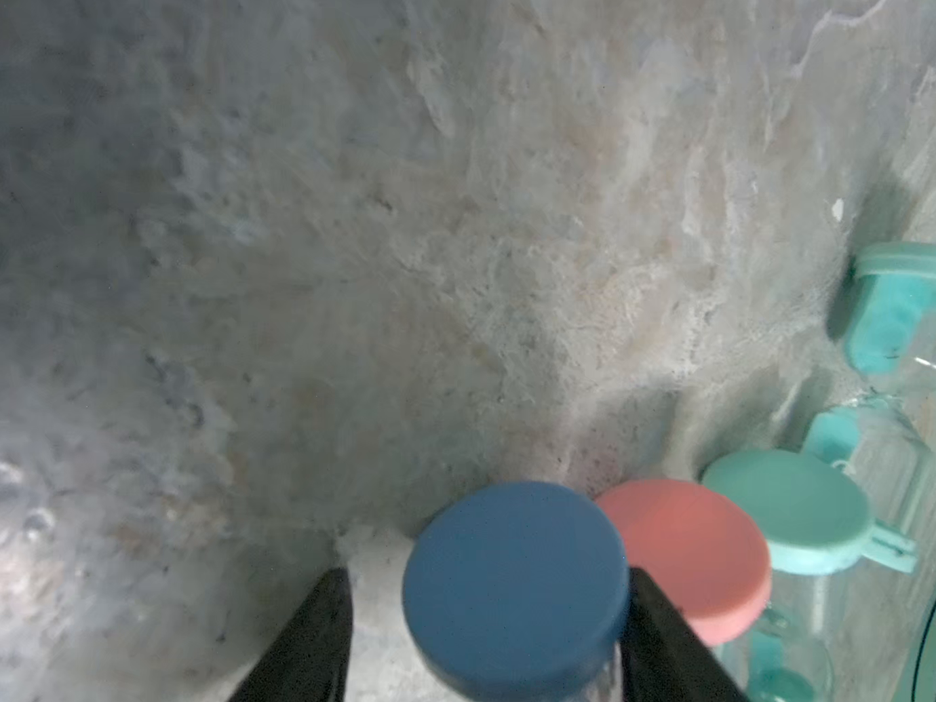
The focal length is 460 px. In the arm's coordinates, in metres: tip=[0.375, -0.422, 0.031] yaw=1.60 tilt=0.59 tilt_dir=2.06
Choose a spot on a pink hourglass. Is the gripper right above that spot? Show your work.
Pink hourglass: pixel (692, 545)
Going straight down, the gripper lands at: (478, 583)
Error right in the image: about 0.054 m
Error up in the image: about -0.004 m
Image right, in the arm's axes = (cos(yaw), sin(yaw)) = (cos(1.60), sin(1.60)) = (-0.029, 1.000)
Image up, in the arm's axes = (-sin(yaw), cos(yaw)) = (-1.000, -0.029)
Move = error right * image right + error up * image up = 0.054 * (-0.029, 1.000) + (-0.004) * (-1.000, -0.029) = (0.002, 0.054) m
Target = tip + move = (0.375, -0.422) + (0.002, 0.054) = (0.377, -0.368) m
Length of the move = sqrt(0.002^2 + 0.054^2) = 0.054 m
Lined up (within 0.02 m)? 0.054 >= 0.02, so no
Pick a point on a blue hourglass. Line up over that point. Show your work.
Blue hourglass: pixel (515, 585)
Going straight down, the gripper lands at: (478, 583)
Error right in the image: about -0.001 m
Error up in the image: about 0.010 m
Image right, in the arm's axes = (cos(yaw), sin(yaw)) = (cos(1.60), sin(1.60)) = (-0.029, 1.000)
Image up, in the arm's axes = (-sin(yaw), cos(yaw)) = (-1.000, -0.029)
Move = error right * image right + error up * image up = -0.001 * (-0.029, 1.000) + 0.010 * (-1.000, -0.029) = (-0.010, -0.001) m
Target = tip + move = (0.375, -0.422) + (-0.010, -0.001) = (0.365, -0.423) m
Length of the move = sqrt((-0.010)^2 + (-0.001)^2) = 0.010 m
Already lined up (within 0.02 m)? 0.010 < 0.02, so yes
